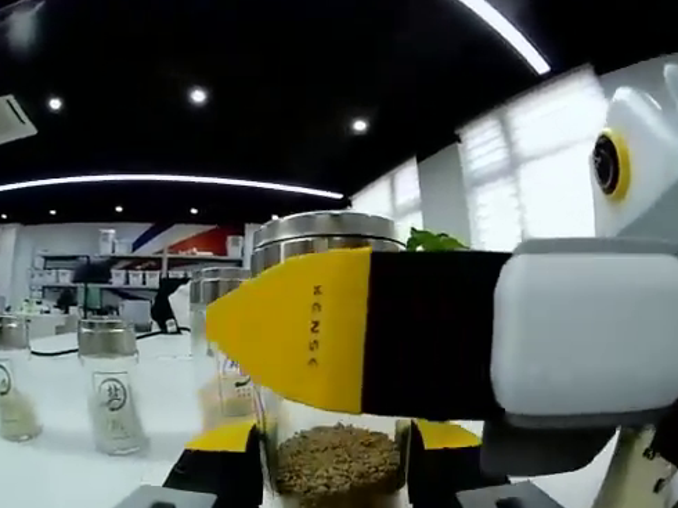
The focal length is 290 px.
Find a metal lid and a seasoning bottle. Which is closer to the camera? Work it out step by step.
Metal lid: pixel (325, 222), depth ≈ 7.8 cm
Seasoning bottle: pixel (108, 346), depth ≈ 13.5 cm
Depths: 7.8 < 13.5
Closer to the camera: metal lid
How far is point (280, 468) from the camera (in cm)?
8.6
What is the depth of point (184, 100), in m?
2.201
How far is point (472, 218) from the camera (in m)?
2.492
